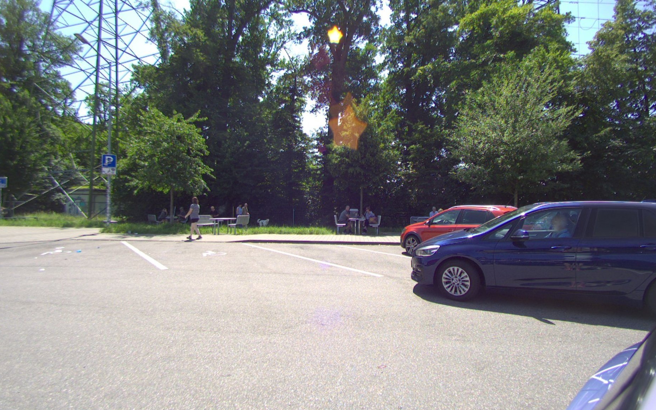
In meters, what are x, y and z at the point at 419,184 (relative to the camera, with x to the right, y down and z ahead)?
(6.38, -1.40, 24.66)

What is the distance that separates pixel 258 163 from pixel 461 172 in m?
16.6

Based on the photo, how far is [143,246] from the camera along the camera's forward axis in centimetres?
1168

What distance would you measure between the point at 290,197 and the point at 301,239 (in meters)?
17.4

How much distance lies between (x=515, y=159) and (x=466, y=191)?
6.77 meters

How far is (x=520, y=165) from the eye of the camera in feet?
59.2

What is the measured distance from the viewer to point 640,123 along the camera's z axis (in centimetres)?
1989

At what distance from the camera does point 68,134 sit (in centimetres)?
6059

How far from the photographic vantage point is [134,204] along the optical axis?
3076 cm

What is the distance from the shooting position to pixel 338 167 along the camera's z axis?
18544 mm

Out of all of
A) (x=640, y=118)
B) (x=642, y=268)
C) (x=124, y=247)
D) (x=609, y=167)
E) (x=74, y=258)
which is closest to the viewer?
(x=642, y=268)

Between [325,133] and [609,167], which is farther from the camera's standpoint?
[325,133]

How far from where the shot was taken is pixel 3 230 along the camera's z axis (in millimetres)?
16727

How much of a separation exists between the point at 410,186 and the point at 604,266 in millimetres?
20463

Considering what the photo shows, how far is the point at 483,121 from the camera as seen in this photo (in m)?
18.3

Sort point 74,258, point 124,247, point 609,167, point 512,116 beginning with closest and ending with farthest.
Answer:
point 74,258 → point 124,247 → point 512,116 → point 609,167

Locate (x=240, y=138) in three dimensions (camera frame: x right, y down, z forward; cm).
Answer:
(-703, -519, 2812)

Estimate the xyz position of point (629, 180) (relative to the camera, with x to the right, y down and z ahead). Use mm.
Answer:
(16932, -1333, 20058)

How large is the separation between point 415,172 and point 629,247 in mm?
19924

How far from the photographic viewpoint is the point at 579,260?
4973 millimetres

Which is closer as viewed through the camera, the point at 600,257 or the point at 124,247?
the point at 600,257

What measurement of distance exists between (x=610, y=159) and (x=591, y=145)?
224 centimetres

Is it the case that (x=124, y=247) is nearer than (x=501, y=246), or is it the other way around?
(x=501, y=246)
